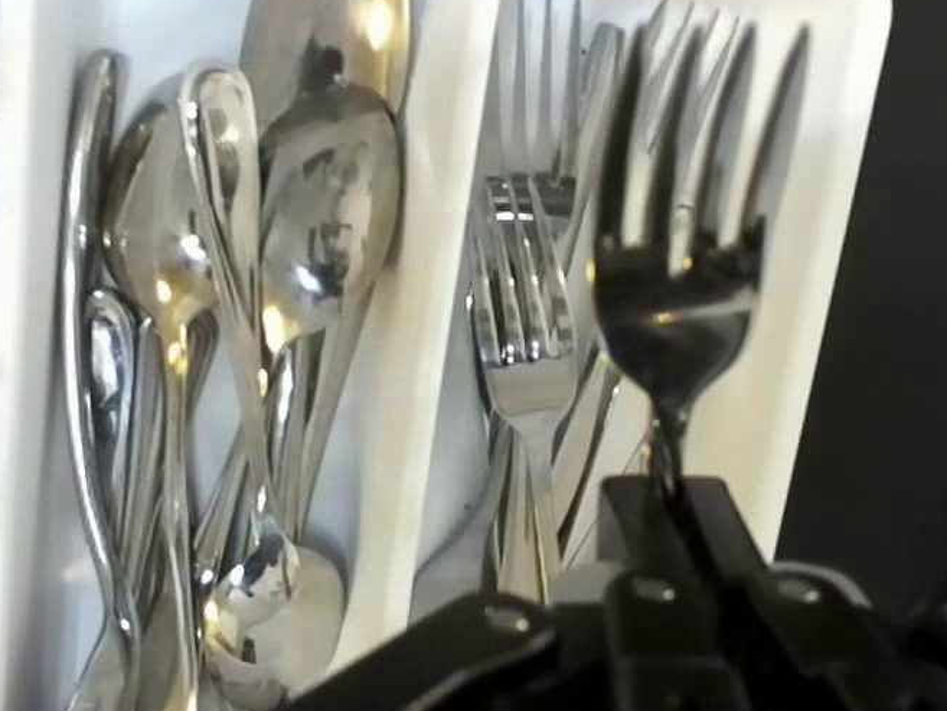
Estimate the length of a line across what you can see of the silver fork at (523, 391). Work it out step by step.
Physical size ≈ 2.5 cm
Edges: (488, 395), (576, 387)
Apparent size = √((576 - 488)² + (395 - 387)²) = 88 px
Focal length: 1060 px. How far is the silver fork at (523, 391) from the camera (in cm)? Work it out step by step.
Depth = focal length × physical size / apparent size = 1060 × 2.5 / 88 = 30.1 cm
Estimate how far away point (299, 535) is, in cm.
27.6
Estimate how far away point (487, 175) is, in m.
0.27
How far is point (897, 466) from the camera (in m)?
0.33
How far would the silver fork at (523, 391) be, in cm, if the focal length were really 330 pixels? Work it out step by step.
Depth = focal length × physical size / apparent size = 330 × 2.5 / 88 = 9.4 cm
